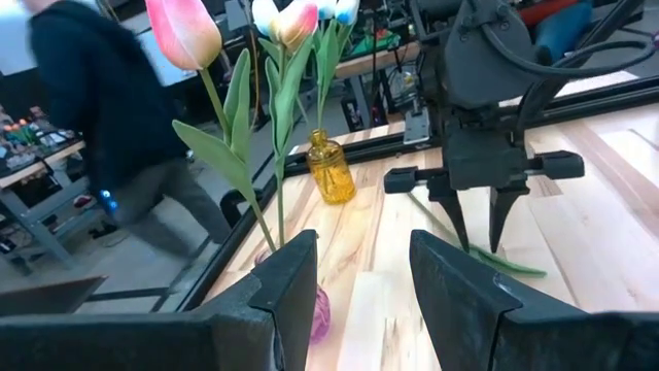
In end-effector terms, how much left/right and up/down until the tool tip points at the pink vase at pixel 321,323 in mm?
I'd say 22 mm to the left and 192 mm down.
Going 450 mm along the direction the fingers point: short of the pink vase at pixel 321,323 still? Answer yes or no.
No.
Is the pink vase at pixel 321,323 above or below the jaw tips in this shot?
In the shot, the pink vase at pixel 321,323 is below the jaw tips.
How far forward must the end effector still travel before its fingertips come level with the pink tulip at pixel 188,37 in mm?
97 mm from the fingertips.
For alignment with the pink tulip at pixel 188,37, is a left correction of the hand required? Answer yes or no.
Yes.
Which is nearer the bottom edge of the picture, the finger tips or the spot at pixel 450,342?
The spot at pixel 450,342 is closer to the bottom edge than the finger tips.
